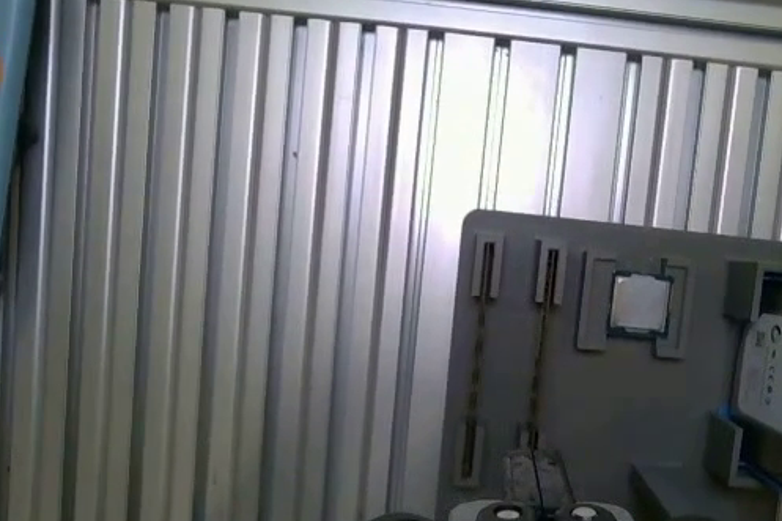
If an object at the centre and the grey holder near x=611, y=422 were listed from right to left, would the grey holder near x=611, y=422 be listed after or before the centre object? Before.
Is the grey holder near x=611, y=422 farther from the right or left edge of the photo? Left.
